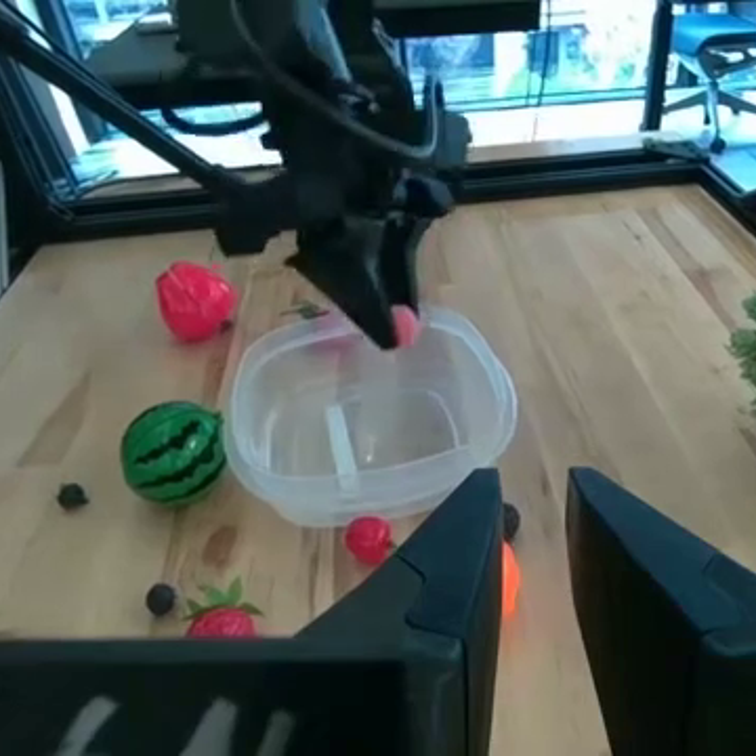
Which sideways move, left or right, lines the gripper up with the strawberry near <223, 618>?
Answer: left
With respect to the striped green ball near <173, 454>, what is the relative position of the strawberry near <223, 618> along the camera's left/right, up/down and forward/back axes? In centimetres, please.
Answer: right by 5.5 centimetres; down by 6.9 centimetres; back by 7.2 centimetres
